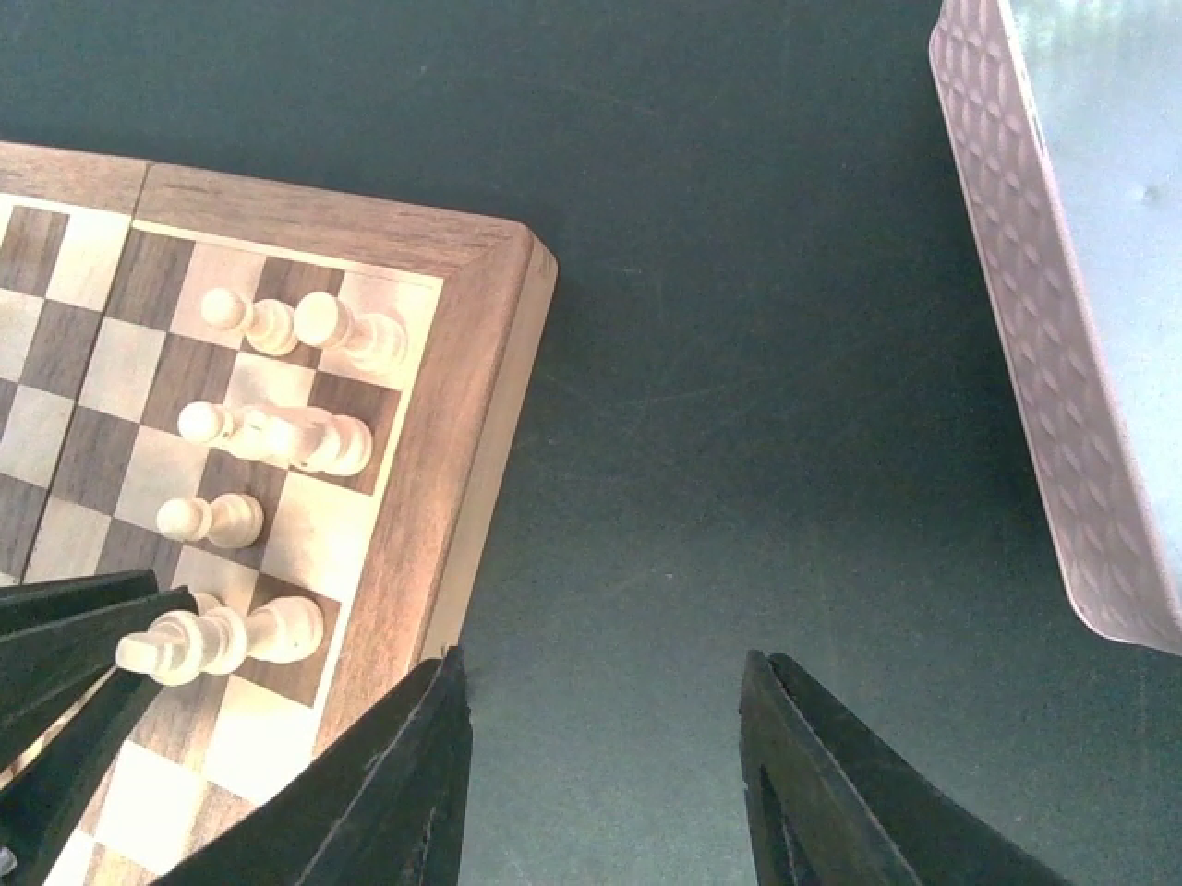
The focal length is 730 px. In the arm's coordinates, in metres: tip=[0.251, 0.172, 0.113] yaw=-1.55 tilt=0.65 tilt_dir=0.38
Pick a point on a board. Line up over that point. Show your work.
Board: at (383, 543)
Spot straight below the gripper: (705, 625)
Error right in the picture: about -0.085 m
Error up in the picture: about 0.023 m
Picture right, in the arm's axes = (cos(yaw), sin(yaw)) = (cos(-1.55), sin(-1.55)) = (0.021, -1.000)
Picture up, in the arm's axes = (-sin(yaw), cos(yaw)) = (1.000, 0.021)
Move = error right * picture right + error up * picture up = -0.085 * (0.021, -1.000) + 0.023 * (1.000, 0.021) = (0.021, 0.085) m
Target = tip + move = (0.251, 0.172) + (0.021, 0.085) = (0.272, 0.257) m
Distance to move = sqrt(0.021^2 + 0.085^2) = 0.088 m
Lined up before moving (within 0.02 m)? 0.088 >= 0.02, so no
